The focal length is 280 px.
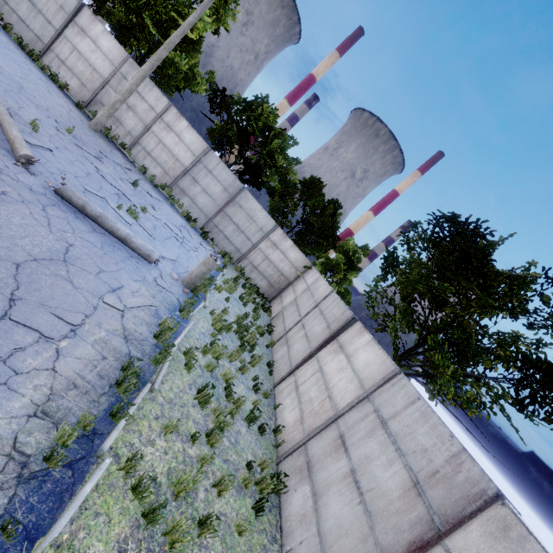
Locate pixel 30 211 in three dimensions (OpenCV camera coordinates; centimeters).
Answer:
(-534, -142, 601)

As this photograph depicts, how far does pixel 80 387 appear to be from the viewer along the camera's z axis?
165 inches

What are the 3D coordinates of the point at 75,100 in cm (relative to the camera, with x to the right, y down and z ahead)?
(-1043, -913, 1436)

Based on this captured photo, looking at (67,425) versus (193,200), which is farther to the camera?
(193,200)

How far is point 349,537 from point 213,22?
22.6 meters

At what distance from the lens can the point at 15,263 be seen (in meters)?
4.79

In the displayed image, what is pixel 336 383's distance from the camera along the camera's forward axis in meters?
7.45

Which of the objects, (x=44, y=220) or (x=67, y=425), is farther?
(x=44, y=220)

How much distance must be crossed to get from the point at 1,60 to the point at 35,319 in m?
12.8

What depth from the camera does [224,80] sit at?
245 ft

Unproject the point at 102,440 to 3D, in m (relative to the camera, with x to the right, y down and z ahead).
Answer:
(-2.46, 2.32, 3.91)

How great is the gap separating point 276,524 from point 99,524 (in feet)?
11.6

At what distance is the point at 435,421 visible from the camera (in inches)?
191

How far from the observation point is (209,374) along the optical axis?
280 inches

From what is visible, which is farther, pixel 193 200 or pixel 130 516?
pixel 193 200

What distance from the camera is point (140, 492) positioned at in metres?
3.71

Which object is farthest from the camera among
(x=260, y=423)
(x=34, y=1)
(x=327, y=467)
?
(x=34, y=1)

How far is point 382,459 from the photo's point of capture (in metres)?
5.01

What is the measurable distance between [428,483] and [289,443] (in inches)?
139

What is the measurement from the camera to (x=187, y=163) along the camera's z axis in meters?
15.8

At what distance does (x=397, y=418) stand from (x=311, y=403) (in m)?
2.66

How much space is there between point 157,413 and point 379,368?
4982mm

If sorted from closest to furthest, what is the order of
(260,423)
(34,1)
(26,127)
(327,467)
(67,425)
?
(67,425), (327,467), (260,423), (26,127), (34,1)
